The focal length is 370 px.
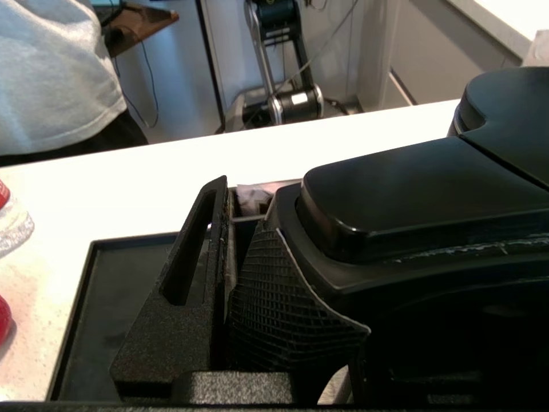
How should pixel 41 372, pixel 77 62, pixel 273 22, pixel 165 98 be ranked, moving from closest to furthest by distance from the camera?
pixel 41 372 → pixel 77 62 → pixel 273 22 → pixel 165 98

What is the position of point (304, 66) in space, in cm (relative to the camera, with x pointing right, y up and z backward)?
(10.7, 52.4, -140.9)

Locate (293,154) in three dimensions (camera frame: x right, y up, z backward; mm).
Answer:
(27, 78, -570)

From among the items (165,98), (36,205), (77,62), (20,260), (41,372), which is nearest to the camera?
(41,372)

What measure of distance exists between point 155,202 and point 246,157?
15.4cm

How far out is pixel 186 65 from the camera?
1686mm

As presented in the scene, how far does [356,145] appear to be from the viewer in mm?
574

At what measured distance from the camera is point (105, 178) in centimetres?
56.8

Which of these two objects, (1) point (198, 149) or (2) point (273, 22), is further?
(2) point (273, 22)

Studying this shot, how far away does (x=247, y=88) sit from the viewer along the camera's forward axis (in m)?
1.86

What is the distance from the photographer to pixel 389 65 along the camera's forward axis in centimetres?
139.4

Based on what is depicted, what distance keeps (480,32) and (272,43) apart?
771mm

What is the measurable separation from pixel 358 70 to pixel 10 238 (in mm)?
1635

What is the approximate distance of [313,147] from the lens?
578 millimetres

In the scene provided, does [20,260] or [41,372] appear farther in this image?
[20,260]

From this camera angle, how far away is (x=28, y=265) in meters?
0.46

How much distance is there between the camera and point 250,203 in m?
0.40

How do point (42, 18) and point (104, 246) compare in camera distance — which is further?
point (42, 18)

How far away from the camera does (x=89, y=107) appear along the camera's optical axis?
2.196 feet

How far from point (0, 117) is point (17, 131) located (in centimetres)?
3.4

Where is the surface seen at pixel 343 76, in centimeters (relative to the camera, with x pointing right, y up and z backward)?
(31.9, 61.1, -179.3)

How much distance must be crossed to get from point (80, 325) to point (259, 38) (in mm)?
1244

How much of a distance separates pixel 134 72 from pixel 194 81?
28.2cm
